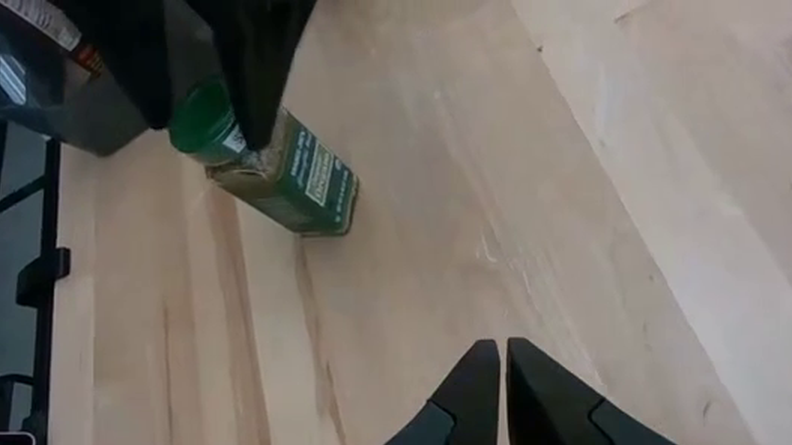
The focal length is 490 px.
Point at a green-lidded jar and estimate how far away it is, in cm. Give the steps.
Location: (292, 179)
Edge pixels: (181, 104), (352, 210)
Size in the image = sqrt((352 - 181)^2 + (210 - 104)^2) = 201 px
Real size ≈ 10.7 cm
Distance = focal length * real size / size in the image = 490 * 10.7 / 201 = 26.1 cm
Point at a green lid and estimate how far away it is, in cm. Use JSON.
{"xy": [205, 130], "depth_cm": 22.3}
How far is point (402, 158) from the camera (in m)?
0.314
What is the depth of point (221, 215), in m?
0.354
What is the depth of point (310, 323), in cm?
29.8
